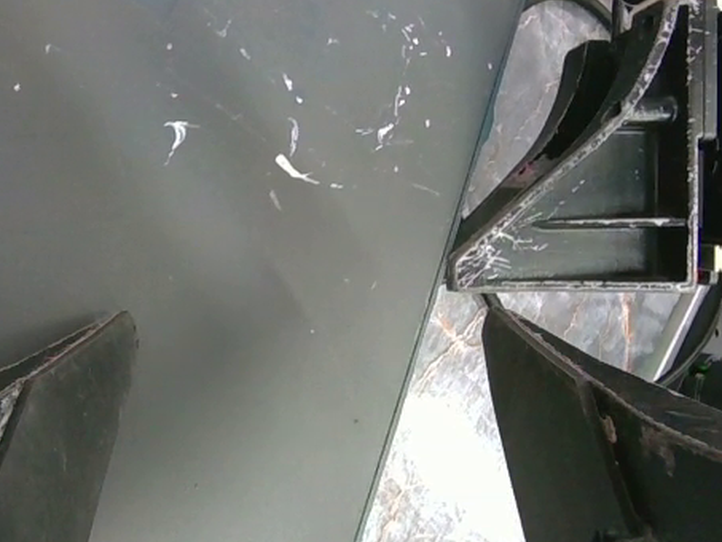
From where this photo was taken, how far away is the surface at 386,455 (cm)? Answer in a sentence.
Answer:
The surface at 386,455 is at a depth of 25.9 centimeters.
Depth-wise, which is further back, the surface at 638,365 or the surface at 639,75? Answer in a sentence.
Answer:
Looking at the surface at 638,365 and the surface at 639,75, the one further back is the surface at 638,365.
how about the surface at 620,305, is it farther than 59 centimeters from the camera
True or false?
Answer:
false
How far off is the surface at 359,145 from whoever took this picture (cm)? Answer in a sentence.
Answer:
From the lens, the surface at 359,145 is about 21.8 centimeters away.
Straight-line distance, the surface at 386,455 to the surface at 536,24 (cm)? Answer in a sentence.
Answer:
Measured point to point, the surface at 386,455 and the surface at 536,24 are 24.5 centimeters apart.
